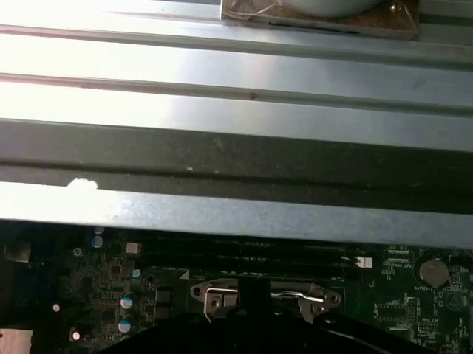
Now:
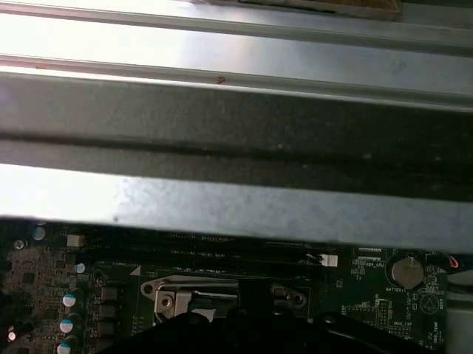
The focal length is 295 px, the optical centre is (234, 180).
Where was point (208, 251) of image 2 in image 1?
[251, 256]
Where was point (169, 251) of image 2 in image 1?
[216, 256]
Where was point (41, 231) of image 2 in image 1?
[100, 239]
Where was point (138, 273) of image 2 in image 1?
[187, 277]
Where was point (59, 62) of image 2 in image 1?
[105, 81]
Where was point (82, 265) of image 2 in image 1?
[138, 270]
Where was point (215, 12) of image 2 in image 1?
[247, 33]
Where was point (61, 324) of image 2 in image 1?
[120, 325]
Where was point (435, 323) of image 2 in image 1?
[460, 319]
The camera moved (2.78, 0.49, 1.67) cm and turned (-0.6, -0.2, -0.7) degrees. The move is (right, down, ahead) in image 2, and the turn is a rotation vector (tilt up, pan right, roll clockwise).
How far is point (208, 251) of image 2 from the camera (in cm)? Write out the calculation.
Match in image 1: (251, 256)
Lens distortion: small
Without the rotation = (251, 256) rotated by (0.6, 0.2, 0.7) degrees = (251, 253)
Disparity in x = 251 - 208 = 43 px
Pixels from centre = 251 - 234 = 17 px
Depth = (focal length * move right - pixels from centre * move ahead) / disparity = (295 * 2.78 - 17 * 1.67) / 43 = (820.1 - 28.39) / 43 = 791.71 / 43 = 18.4 cm
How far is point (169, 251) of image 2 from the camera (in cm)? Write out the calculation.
Match in image 1: (216, 256)
Lens distortion: small
Without the rotation = (216, 256) rotated by (0.6, 0.2, 0.7) degrees = (216, 252)
Disparity in x = 216 - 169 = 47 px
Pixels from centre = 216 - 234 = -18 px
Depth = (focal length * move right - pixels from centre * move ahead) / disparity = (295 * 2.78 - (-18) * 1.67) / 47 = (820.1 - (-30.06)) / 47 = 850.16 / 47 = 18.1 cm
